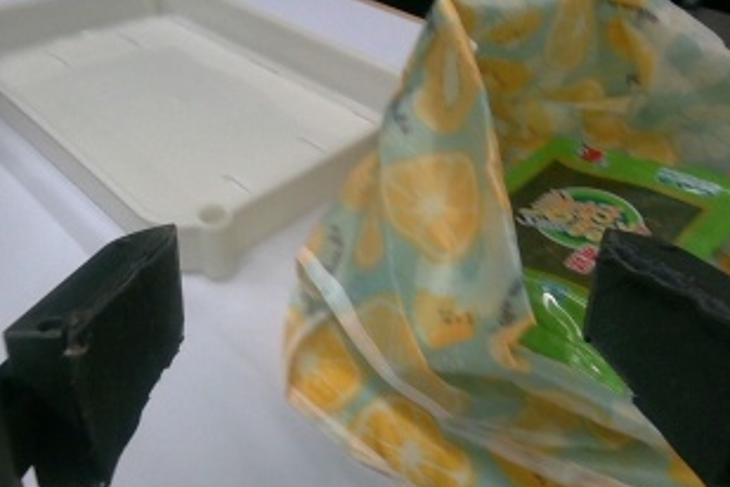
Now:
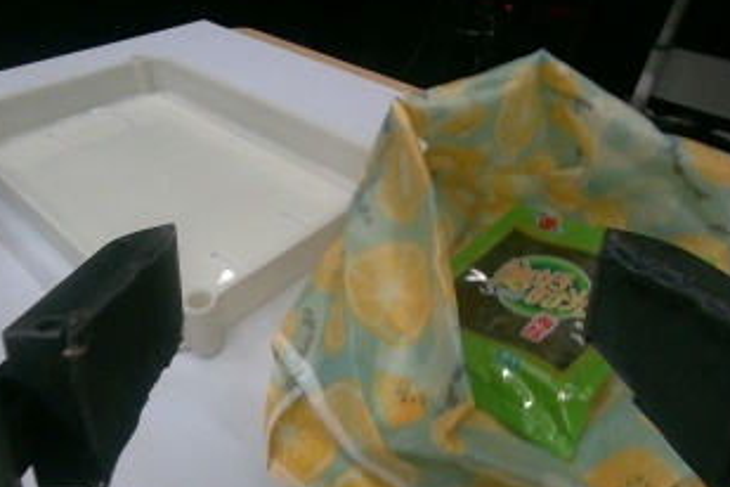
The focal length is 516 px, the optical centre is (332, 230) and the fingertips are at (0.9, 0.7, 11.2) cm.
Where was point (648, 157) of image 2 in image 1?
[716, 78]
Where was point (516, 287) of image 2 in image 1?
[557, 218]
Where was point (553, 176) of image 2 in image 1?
[599, 105]
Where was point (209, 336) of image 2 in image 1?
[221, 258]
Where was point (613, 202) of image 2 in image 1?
[663, 135]
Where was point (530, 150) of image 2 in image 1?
[578, 72]
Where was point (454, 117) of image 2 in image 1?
[505, 20]
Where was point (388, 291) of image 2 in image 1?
[429, 205]
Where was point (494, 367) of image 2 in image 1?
[537, 298]
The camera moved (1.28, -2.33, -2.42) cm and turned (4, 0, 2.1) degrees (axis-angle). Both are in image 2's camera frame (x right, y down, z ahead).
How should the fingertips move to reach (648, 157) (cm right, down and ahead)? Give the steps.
In image 1: (716, 78)
Lens distortion: small
Without the rotation = (716, 78) rotated by (-4, 0, -2.1) degrees = (704, 103)
Shift in x = 704 − 648 = 56 px
Pixels from centre = 704 − 332 = 372 px
Depth = (focal length × move right − pixels from centre × move ahead) / shift = (516 × 1.28 − 372 × (-2.42)) / 56 = (660.48 − (-900.24)) / 56 = 1560.72 / 56 = 27.9 cm
Right of the camera ≈ 17.3 cm
Down from the camera ≈ -4.0 cm
From the fingertips = (right, down, depth) − fingertips = (17.3, -4.0, 27.9) − (0.9, 0.7, 11.2) = (16.4, -4.7, 16.7) cm
Between the fingers? no
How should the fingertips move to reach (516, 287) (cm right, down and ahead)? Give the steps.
In image 1: (557, 218)
Lens distortion: small
Without the rotation = (557, 218) rotated by (-4, 0, -2.1) degrees = (557, 246)
Shift in x = 557 − 516 = 41 px
Pixels from centre = 557 − 332 = 225 px
Depth = (focal length × move right − pixels from centre × move ahead) / shift = (516 × 1.28 − 225 × (-2.42)) / 41 = (660.48 − (-544.5)) / 41 = 1204.98 / 41 = 29.4 cm
Right of the camera = (x − centre x) × depth / focal length = (516 − 332) × 29.4 / 516 = 10.5 cm
Down from the camera = (y − centre y) × depth / focal length = (287 − 230) × 29.4 / 516 = 3.2 cm
From the fingertips = (right, down, depth) − fingertips = (10.5, 3.2, 29.4) − (0.9, 0.7, 11.2) = (9.6, 2.5, 18.2) cm
Between the fingers? no
